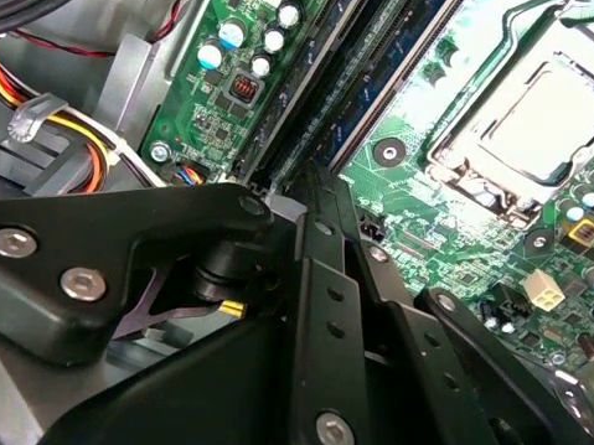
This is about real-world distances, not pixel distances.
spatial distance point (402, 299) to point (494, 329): 13.1 centimetres
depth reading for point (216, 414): 6.5 centimetres
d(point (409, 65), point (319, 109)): 3.3 centimetres
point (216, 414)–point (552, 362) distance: 22.4 centimetres
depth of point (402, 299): 11.4 centimetres
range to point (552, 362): 23.9 centimetres
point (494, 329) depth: 22.4 centimetres
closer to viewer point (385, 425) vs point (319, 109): point (385, 425)
